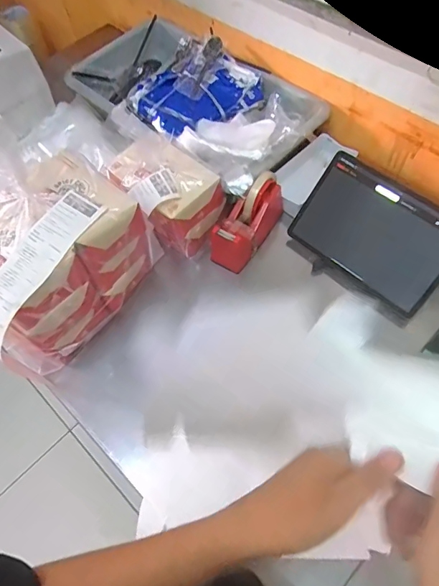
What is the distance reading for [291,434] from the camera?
1.353 ft

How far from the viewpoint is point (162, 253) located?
2.436 ft

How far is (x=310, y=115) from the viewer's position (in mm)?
776

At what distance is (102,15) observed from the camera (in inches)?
42.15

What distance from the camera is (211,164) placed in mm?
720

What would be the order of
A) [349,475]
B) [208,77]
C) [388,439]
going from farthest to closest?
1. [208,77]
2. [388,439]
3. [349,475]

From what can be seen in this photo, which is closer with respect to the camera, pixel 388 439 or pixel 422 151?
pixel 388 439

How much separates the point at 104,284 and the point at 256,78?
1.675ft

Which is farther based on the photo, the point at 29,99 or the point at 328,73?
the point at 29,99

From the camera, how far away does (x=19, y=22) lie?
1108 mm

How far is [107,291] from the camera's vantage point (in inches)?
25.87

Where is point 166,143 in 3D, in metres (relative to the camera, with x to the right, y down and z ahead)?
(-0.086, -0.242, 0.695)

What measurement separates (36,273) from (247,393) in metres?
0.309

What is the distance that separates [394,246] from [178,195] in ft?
1.138

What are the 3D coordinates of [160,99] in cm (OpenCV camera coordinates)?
(-11.1, -36.3, 80.1)

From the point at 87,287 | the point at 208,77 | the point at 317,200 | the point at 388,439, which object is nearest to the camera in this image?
the point at 388,439

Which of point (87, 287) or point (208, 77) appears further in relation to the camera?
point (208, 77)

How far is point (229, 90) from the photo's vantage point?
32.07 inches

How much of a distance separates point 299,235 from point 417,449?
437 mm

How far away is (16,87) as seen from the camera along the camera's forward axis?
85.6 centimetres

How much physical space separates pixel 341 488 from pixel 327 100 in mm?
706

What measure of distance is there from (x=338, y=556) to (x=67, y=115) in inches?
35.11

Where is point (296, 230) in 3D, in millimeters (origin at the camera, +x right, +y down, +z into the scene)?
(133, -109, 738)
